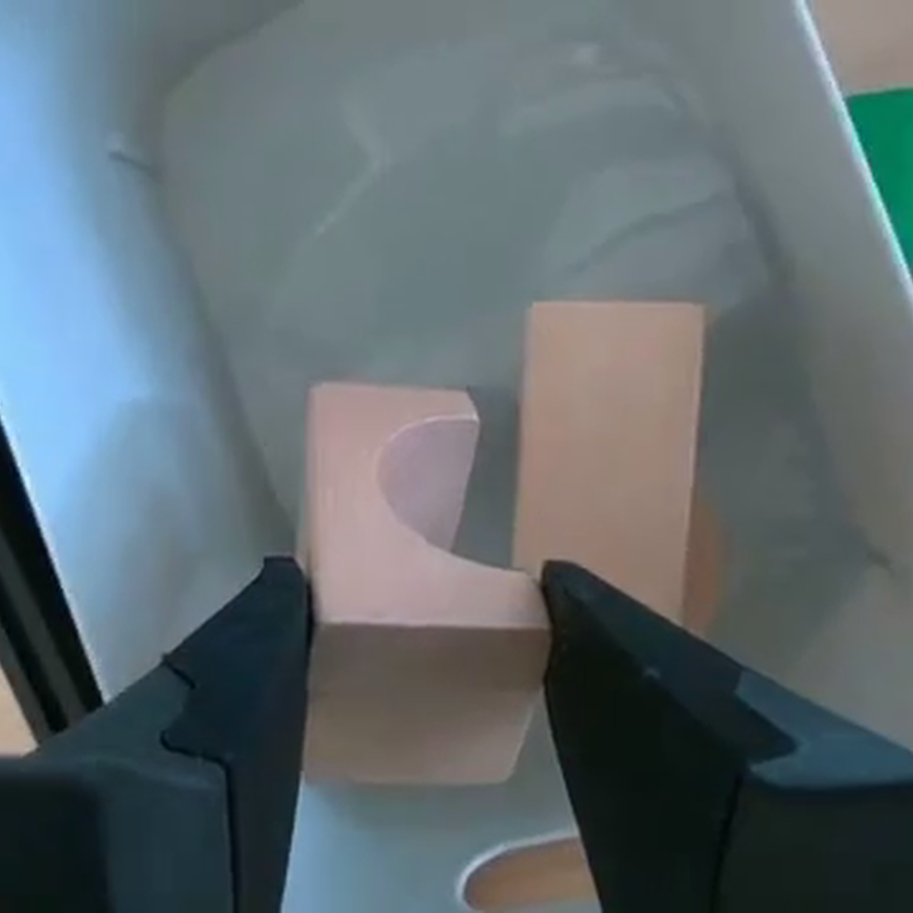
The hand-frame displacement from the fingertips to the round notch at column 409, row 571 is 3 mm left, 5 mm up and 0 mm forward.
